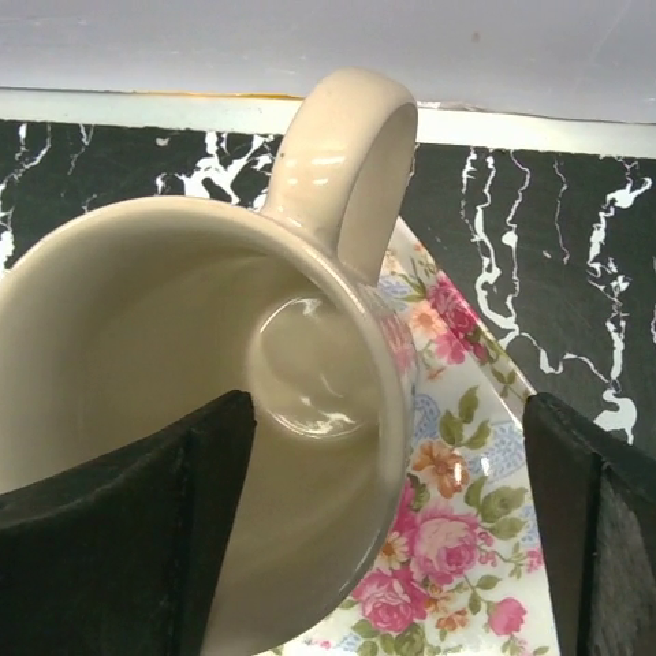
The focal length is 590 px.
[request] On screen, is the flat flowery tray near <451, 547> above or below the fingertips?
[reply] The flat flowery tray near <451, 547> appears below the fingertips in the image.
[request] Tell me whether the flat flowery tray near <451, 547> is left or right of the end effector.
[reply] To line up with the flat flowery tray near <451, 547>, the gripper must shift right.
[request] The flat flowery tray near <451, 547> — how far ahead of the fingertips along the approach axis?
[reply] The along-axis distance from the fingertips to the flat flowery tray near <451, 547> works out to 0.8 centimeters.
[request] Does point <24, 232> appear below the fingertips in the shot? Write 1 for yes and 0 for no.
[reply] 0.
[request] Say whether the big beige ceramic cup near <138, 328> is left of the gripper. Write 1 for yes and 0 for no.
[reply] 1
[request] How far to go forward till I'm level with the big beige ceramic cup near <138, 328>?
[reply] Depth-wise, along the approach, the big beige ceramic cup near <138, 328> lies in front of the fingers by 1.3 centimeters.
